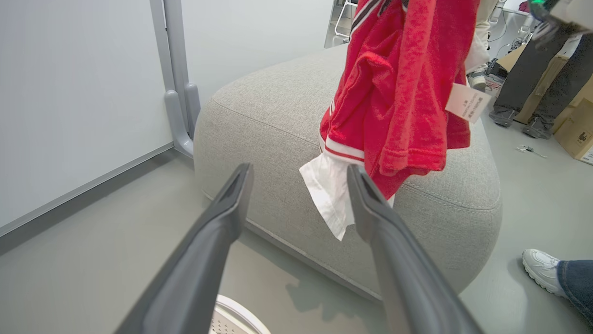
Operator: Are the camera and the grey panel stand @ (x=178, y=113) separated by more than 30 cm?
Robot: Yes
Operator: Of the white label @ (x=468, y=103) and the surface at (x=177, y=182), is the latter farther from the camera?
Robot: Yes
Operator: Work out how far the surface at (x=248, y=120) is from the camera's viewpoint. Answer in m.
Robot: It's 0.420 m away.
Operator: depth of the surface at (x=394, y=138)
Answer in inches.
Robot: 7.8 in.
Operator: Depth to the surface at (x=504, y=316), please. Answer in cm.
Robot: Looks like 51.0 cm.
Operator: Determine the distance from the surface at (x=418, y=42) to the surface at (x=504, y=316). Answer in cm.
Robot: 68.9 cm
